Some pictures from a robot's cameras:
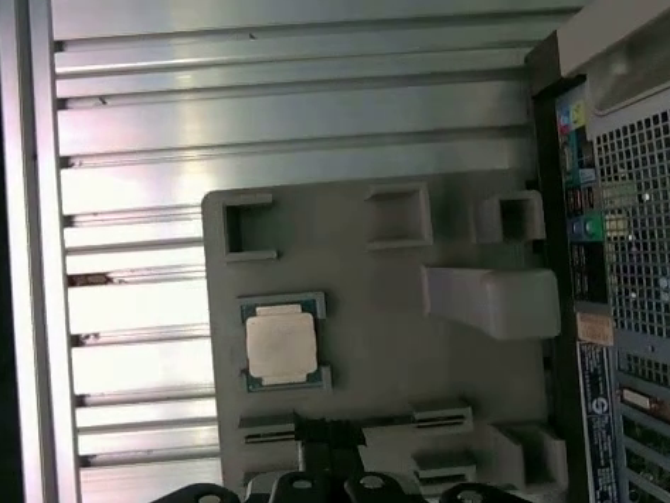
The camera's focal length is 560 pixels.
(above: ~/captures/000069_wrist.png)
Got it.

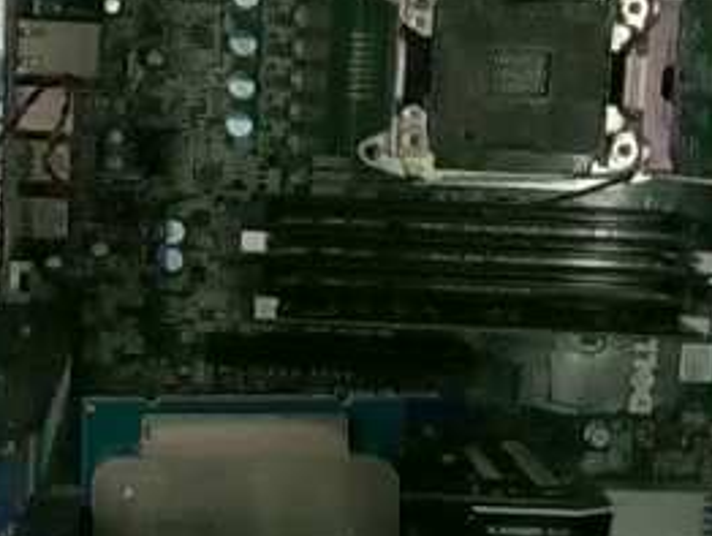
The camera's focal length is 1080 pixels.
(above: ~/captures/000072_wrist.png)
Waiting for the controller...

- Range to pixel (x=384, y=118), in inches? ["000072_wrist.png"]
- 14.2 inches
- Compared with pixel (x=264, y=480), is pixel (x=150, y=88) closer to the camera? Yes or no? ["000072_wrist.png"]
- No
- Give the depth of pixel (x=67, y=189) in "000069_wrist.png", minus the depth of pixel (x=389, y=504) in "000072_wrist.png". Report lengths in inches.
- 8.1 inches
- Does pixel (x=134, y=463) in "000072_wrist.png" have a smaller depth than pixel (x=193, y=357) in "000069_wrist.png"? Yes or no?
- Yes
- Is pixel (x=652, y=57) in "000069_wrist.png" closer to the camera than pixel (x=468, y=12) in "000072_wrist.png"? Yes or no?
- Yes
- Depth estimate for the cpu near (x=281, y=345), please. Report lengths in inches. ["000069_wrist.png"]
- 13.8 inches
